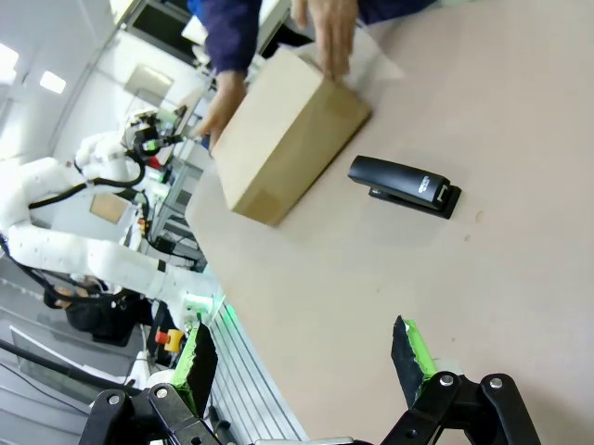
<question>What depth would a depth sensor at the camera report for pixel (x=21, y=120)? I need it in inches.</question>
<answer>~111.6 in.</answer>
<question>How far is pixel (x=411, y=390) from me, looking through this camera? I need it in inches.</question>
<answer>~4.1 in.</answer>
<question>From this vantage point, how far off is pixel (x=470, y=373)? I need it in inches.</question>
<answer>~8.9 in.</answer>
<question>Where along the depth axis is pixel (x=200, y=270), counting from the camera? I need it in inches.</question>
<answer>~99.4 in.</answer>
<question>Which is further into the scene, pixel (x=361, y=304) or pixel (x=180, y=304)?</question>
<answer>Pixel (x=180, y=304).</answer>
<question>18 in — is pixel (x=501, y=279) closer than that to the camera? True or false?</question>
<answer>True.</answer>
